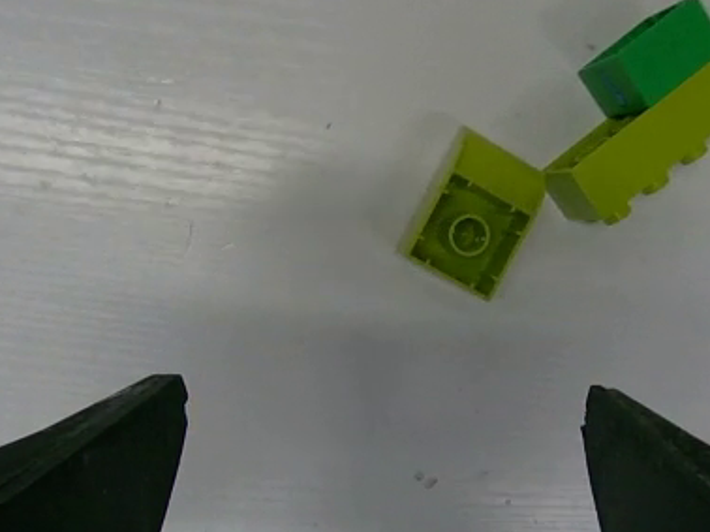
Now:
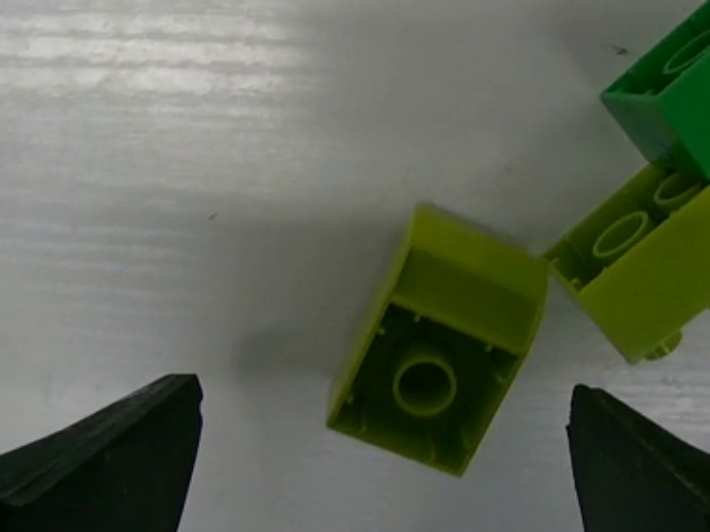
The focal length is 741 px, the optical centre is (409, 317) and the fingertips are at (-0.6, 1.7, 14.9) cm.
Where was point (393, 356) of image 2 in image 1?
[450, 212]
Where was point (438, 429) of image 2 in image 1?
[476, 266]
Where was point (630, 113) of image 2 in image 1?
[597, 75]
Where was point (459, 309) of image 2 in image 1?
[494, 182]
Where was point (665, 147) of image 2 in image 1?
[620, 94]
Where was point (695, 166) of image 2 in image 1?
[639, 98]
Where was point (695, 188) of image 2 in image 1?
[637, 114]
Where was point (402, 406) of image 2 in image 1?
[454, 248]
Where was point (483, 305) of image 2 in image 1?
[509, 182]
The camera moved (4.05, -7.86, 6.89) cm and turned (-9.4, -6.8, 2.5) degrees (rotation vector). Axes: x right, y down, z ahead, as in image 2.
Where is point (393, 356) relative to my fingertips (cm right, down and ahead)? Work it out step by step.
Match in image 1: (450, 212)
Lens distortion: small
Corrected for the turn = (450, 212) rotated by (9.4, 6.8, -2.5) degrees = (535, 78)
Disparity in y = 78 - 356 = -278 px
Pixels from centre = 78 - 317 = -239 px
Depth = (focal length * move down - pixels from centre * move ahead) / disparity = (741 * (-7.86) - (-239) * 6.89) / (-278) = (-5824.26 - (-1646.71)) / (-278) = -4177.55 / (-278) = 15.0 cm
Right of the camera = (x - centre x) * depth / focal length = (393 - 409) * 15.0 / 741 = -0.3 cm
Down from the camera = (y - centre y) * depth / focal length = (356 - 317) * 15.0 / 741 = 0.8 cm
Offset = (right, down, depth) - fingertips = (-0.3, 0.8, 15.0) - (-0.6, 1.7, 14.9) = (0.3, -0.9, 0.1) cm
Would closing now pinch that exact spot? maybe
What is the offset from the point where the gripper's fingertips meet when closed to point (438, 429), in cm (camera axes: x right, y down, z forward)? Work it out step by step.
Match in image 1: (476, 266)
Lens distortion: small
Corrected for the turn = (476, 266) rotated by (9.4, 6.8, -2.5) degrees = (564, 134)
Disparity in y = 134 - 429 = -295 px
Pixels from centre = 134 - 317 = -183 px
Depth = (focal length * move down - pixels from centre * move ahead) / disparity = (741 * (-7.86) - (-183) * 6.89) / (-295) = (-5824.26 - (-1260.87)) / (-295) = -4563.39 / (-295) = 15.5 cm
Right of the camera = (x - centre x) * depth / focal length = (438 - 409) * 15.5 / 741 = 0.6 cm
Down from the camera = (y - centre y) * depth / focal length = (429 - 317) * 15.5 / 741 = 2.3 cm
Offset = (right, down, depth) - fingertips = (0.6, 2.3, 15.5) - (-0.6, 1.7, 14.9) = (1.2, 0.6, 0.6) cm
Would closing now pinch that exact spot? yes
